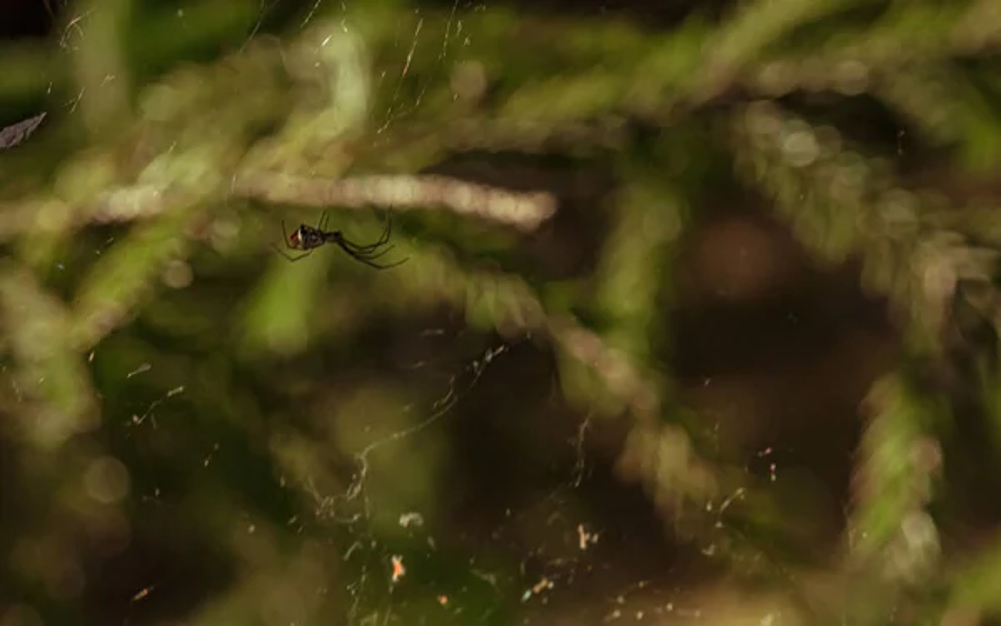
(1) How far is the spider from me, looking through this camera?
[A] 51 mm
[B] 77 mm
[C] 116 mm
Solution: [C] 116 mm
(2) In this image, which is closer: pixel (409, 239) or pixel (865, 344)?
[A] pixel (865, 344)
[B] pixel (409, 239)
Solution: [B] pixel (409, 239)
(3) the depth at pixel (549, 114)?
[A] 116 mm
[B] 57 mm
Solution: [A] 116 mm
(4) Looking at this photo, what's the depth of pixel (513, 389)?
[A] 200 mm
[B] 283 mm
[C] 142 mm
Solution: [C] 142 mm
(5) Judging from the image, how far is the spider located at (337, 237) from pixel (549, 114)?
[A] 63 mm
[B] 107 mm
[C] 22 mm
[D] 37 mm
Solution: [C] 22 mm
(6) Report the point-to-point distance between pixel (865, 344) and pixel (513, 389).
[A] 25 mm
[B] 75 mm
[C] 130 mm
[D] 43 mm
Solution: [D] 43 mm
